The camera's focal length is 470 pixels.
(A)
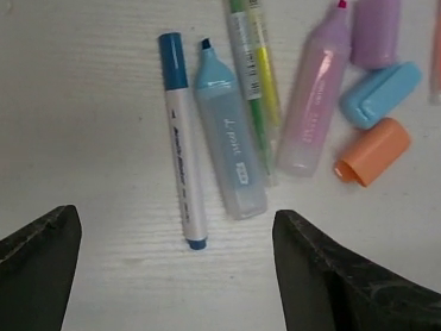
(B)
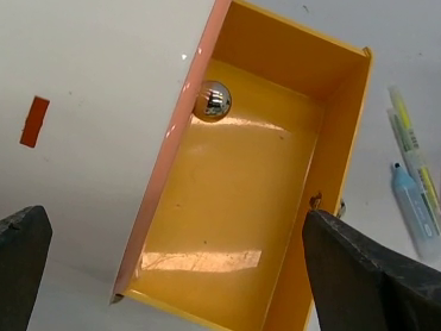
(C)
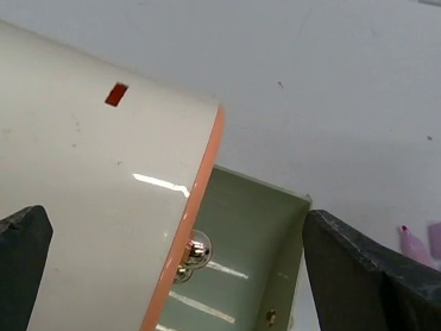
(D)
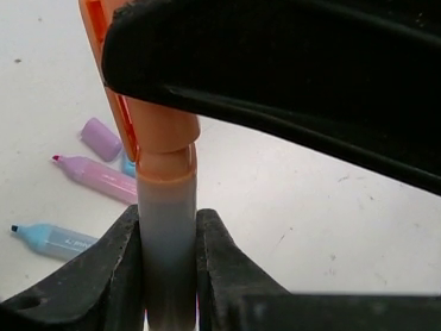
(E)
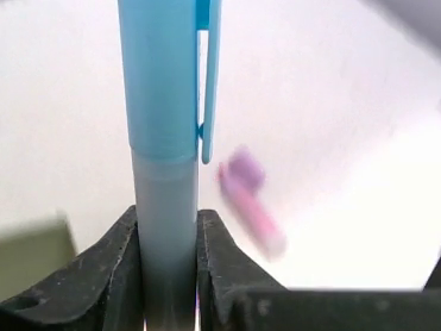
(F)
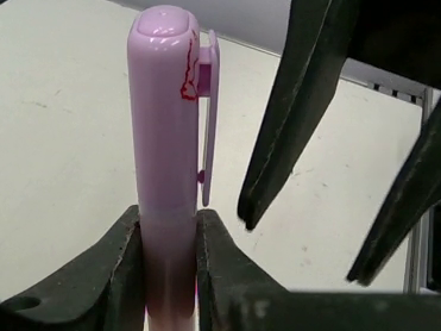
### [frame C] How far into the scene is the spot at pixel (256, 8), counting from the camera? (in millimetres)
611

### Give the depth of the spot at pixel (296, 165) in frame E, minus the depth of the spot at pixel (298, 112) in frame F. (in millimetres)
386

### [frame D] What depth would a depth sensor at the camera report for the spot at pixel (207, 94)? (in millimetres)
87

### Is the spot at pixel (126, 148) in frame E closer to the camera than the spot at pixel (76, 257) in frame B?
No

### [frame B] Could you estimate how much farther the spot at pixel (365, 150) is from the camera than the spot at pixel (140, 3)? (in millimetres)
302

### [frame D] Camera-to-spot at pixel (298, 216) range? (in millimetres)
474

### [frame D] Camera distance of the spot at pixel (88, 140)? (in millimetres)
437

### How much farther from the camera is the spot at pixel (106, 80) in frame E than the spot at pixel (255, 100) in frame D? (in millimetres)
418

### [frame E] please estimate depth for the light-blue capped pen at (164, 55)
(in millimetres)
85

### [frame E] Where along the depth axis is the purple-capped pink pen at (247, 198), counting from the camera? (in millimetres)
463

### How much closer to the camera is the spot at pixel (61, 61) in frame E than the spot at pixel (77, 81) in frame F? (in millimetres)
115

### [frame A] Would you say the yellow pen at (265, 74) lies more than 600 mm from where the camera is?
No

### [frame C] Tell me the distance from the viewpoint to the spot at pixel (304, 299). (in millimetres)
494

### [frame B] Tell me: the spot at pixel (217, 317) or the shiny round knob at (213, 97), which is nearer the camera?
shiny round knob at (213, 97)

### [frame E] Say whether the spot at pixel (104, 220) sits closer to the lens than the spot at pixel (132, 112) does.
No

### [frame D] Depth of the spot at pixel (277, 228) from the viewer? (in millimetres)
457

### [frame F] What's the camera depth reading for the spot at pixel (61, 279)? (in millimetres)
87

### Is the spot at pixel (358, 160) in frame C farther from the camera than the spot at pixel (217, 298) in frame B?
Yes

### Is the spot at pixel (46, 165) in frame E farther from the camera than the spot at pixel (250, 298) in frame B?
Yes

